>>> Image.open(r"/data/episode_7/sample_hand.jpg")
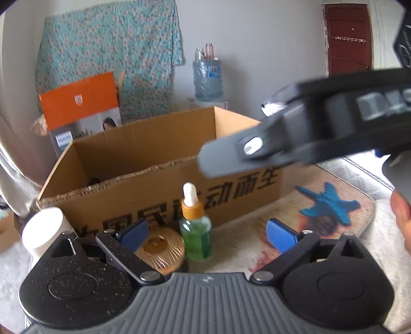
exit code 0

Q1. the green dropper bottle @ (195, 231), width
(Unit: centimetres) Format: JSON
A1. {"value_cm": 3.3}

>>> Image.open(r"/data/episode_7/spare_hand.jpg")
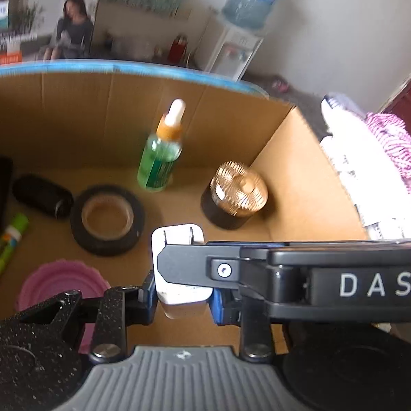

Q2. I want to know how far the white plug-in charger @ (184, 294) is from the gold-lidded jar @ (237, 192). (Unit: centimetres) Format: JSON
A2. {"value_cm": 15.2}

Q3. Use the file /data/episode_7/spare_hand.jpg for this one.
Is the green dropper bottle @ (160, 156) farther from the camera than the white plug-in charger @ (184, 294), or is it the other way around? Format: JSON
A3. {"value": "green dropper bottle"}

